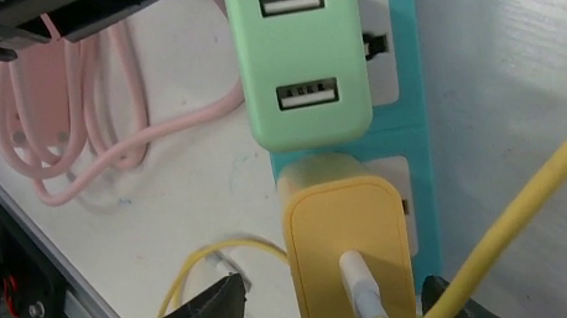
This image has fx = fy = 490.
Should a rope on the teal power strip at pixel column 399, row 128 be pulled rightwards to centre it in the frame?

No

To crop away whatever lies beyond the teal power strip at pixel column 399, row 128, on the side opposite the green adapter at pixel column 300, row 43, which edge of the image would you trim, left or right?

Right

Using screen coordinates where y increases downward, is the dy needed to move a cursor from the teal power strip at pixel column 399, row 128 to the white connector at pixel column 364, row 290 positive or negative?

Positive

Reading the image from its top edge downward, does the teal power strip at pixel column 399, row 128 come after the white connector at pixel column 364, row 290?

No

